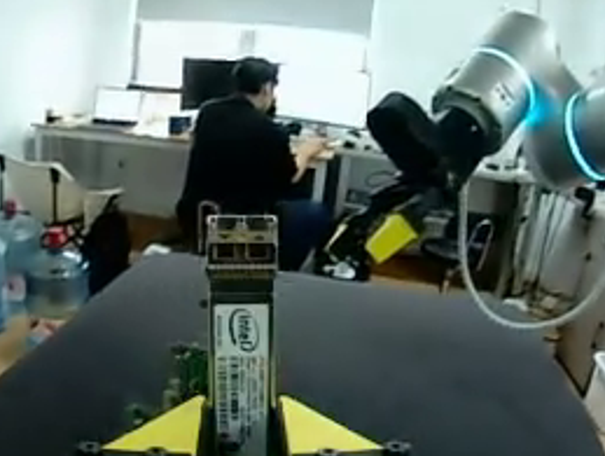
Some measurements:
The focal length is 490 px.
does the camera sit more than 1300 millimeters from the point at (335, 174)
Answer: yep
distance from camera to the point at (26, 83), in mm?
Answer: around 2383 millimeters
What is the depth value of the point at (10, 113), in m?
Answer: around 2.302 meters
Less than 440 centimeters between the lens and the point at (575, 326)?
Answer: yep
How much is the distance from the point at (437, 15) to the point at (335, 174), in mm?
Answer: around 1276 millimeters
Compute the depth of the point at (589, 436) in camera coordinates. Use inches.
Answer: around 18.8 inches
